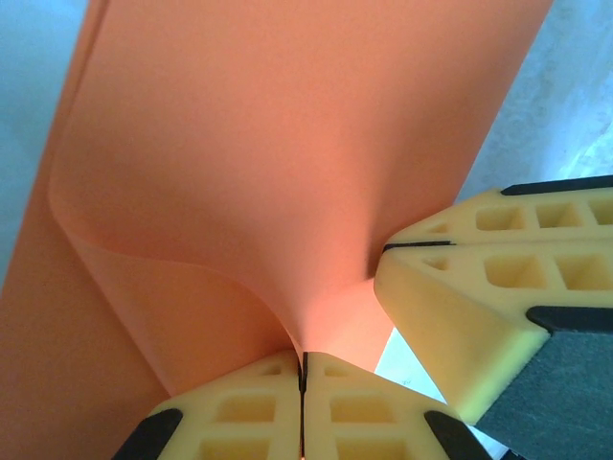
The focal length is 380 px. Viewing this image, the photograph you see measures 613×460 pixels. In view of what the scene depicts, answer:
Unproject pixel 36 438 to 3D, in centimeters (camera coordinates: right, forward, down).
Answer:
(-4.3, 6.1, 3.4)

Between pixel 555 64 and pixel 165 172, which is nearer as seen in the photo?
pixel 165 172

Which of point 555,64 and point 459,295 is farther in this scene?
point 555,64

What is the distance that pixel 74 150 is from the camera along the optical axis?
0.167ft

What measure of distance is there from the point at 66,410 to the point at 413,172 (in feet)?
0.296

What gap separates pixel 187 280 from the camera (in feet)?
0.227

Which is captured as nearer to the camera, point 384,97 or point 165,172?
point 165,172

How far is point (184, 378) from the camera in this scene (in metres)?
0.075

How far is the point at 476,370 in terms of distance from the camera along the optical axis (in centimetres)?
7.4

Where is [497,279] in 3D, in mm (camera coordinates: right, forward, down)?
(44, 83, 10)

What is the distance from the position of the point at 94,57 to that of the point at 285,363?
2.59 inches

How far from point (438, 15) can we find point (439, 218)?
48 millimetres

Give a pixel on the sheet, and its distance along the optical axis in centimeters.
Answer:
[287,162], 7.4 centimeters

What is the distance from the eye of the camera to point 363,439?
58 millimetres

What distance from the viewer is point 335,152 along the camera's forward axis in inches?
3.16

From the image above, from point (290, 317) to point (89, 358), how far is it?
42 millimetres

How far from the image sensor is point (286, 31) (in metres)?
0.064

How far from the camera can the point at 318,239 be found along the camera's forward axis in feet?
0.282
